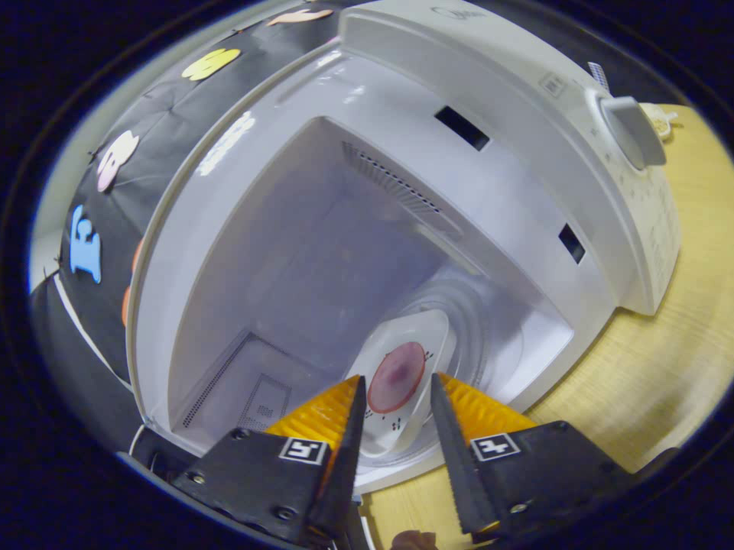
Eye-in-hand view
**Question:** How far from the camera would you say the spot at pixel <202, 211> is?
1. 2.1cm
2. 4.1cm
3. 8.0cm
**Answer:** 3

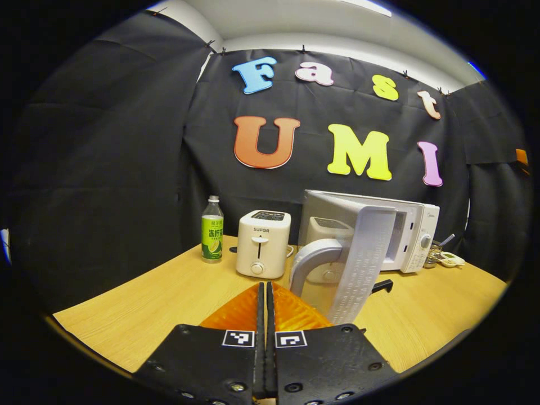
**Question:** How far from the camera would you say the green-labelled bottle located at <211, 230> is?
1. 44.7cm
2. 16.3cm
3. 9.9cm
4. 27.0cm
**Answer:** 1

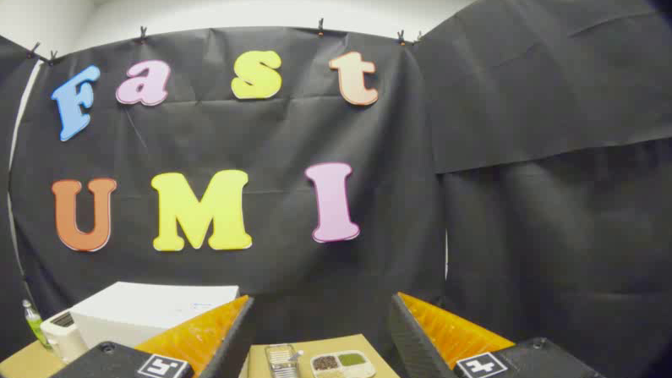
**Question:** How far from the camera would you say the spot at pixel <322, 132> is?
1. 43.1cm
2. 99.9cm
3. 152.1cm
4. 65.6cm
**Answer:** 2

